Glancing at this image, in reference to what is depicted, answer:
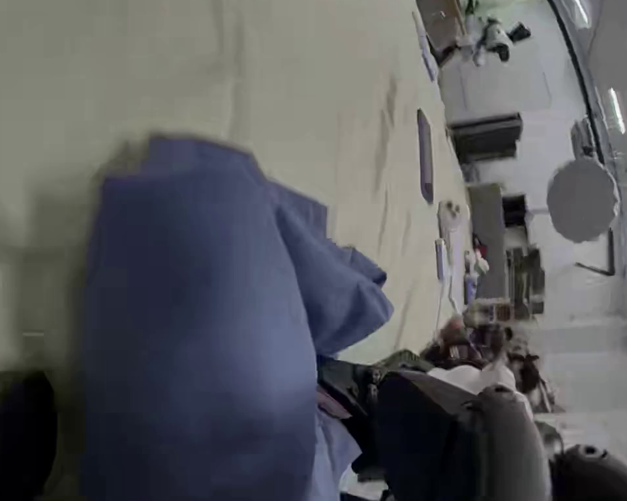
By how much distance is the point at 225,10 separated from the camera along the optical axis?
169 mm

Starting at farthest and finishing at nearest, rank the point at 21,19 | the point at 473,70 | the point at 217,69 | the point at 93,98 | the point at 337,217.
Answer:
1. the point at 473,70
2. the point at 337,217
3. the point at 217,69
4. the point at 93,98
5. the point at 21,19

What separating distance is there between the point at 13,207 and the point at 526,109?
17.043 ft

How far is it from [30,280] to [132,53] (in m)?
0.09

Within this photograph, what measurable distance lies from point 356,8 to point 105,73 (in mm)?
388

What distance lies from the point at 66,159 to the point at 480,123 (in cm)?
507.7

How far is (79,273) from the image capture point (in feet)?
0.33

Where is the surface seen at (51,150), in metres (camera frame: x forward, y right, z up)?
(0.089, -0.078, 0.029)

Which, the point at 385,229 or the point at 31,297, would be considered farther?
the point at 385,229

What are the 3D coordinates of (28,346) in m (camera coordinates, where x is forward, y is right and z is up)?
(0.084, -0.080, -0.031)

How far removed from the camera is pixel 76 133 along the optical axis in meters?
0.10

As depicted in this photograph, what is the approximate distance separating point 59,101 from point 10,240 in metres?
0.05

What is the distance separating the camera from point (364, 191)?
344 mm

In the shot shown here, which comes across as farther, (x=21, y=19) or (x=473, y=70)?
(x=473, y=70)

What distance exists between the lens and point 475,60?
3618 mm

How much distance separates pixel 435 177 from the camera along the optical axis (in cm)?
73.0

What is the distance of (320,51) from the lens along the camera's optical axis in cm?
27.7

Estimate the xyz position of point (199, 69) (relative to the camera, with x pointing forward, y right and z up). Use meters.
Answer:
(0.151, -0.049, 0.084)

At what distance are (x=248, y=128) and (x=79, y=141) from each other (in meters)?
0.10

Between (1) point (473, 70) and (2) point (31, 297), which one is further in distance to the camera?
(1) point (473, 70)

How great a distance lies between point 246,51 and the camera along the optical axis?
0.19 m

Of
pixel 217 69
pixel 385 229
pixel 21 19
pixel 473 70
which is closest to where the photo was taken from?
pixel 21 19

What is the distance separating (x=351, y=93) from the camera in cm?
33.3
